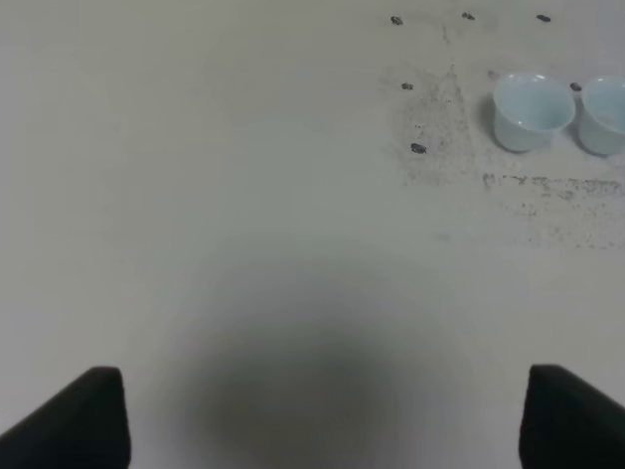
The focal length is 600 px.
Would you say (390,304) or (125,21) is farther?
(125,21)

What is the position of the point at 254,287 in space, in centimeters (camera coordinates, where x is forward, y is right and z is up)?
(38.5, -3.7, -3.4)

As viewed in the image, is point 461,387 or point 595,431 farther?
point 461,387

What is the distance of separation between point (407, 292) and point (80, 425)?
314 millimetres

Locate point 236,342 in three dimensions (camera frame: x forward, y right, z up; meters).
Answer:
(0.363, -0.045, -0.065)

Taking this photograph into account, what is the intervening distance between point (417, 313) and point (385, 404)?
65mm

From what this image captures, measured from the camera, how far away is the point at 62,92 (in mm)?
469

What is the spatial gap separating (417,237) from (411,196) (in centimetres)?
3.7

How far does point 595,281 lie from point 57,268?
0.354m

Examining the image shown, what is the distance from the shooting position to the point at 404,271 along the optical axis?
1.320 feet

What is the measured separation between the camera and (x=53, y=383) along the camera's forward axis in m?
0.339

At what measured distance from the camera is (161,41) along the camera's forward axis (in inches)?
20.07

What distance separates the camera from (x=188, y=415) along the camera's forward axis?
335 millimetres

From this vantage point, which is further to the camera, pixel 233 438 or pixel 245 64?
pixel 245 64

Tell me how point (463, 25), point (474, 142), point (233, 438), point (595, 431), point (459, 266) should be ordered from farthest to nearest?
1. point (463, 25)
2. point (474, 142)
3. point (459, 266)
4. point (233, 438)
5. point (595, 431)

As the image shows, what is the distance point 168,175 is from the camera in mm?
433

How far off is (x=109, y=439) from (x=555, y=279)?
37.5cm

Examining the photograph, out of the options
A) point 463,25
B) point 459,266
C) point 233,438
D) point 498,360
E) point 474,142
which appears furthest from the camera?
point 463,25

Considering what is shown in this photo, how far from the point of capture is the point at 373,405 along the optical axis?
13.68 inches

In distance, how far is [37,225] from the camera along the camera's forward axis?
15.74 inches

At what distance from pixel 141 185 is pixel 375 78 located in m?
0.214

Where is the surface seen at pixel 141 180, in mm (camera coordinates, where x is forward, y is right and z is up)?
(428, -121, 38)

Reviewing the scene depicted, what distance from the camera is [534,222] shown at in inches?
17.22
